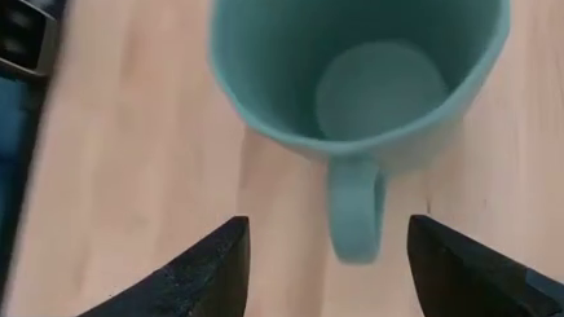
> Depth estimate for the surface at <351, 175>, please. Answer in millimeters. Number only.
123
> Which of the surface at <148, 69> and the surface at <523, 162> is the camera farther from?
surface at <148, 69>
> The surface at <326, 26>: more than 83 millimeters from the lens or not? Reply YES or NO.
YES
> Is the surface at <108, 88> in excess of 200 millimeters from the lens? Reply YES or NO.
YES
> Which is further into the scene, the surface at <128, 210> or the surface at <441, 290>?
surface at <128, 210>
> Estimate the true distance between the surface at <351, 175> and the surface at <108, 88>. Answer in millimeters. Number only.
204
